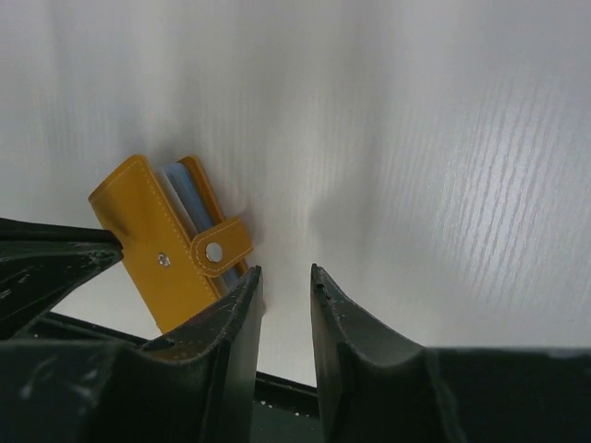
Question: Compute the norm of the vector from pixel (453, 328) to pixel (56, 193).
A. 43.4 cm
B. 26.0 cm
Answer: B

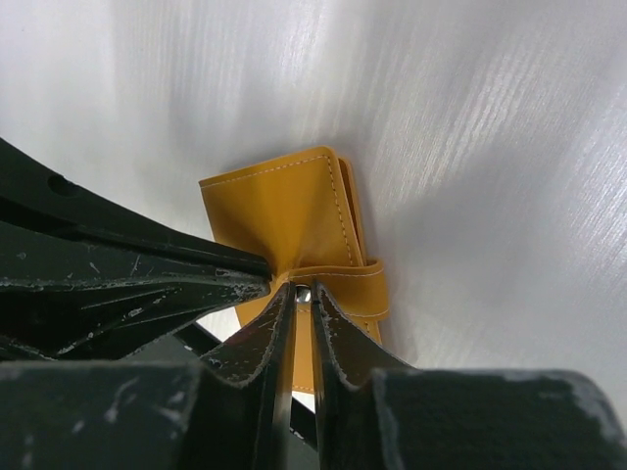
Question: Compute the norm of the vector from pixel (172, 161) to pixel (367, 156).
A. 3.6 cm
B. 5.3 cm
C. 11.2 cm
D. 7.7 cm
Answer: C

